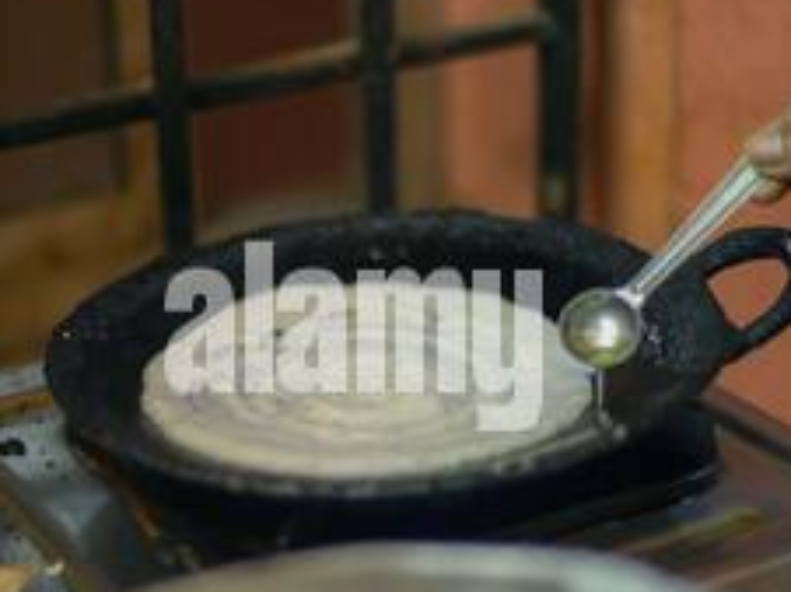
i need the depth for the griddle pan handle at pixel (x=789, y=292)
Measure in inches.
roughly 56.1 inches
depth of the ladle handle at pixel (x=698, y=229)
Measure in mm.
roughly 1431 millimeters
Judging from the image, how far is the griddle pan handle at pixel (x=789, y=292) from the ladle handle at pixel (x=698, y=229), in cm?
roughly 4.5 centimeters
